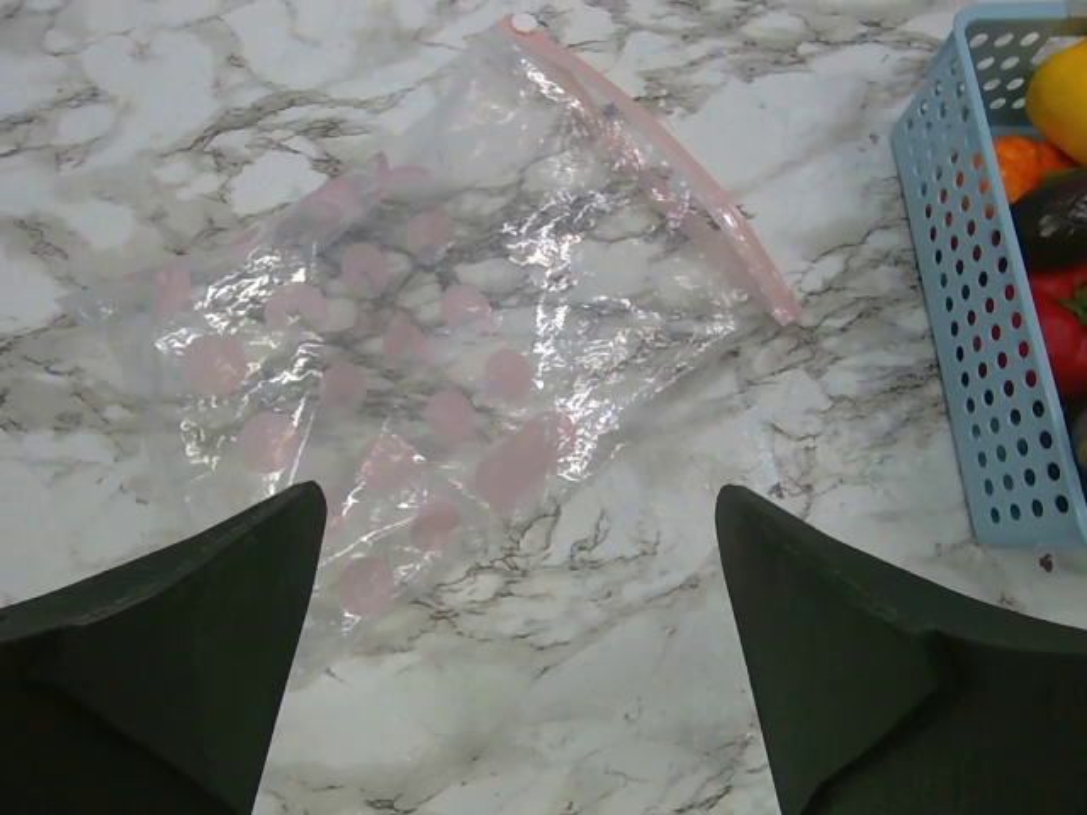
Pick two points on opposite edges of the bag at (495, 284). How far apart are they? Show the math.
Actual span ≈ 34.3 cm
Opposite edges: (172, 492), (692, 158)
Apparent span = √((692 - 172)² + (492 - 158)²) = 618 px
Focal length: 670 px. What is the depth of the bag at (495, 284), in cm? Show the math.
Distance = focal length · actual span / apparent span = 670 · 34.3 / 618 = 37.2 cm
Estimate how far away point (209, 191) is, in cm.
40.0
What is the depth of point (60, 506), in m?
0.349
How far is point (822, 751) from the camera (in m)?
0.094
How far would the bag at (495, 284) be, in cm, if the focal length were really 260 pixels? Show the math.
Distance = focal length · actual span / apparent span = 260 · 34.3 / 618 = 14.4 cm
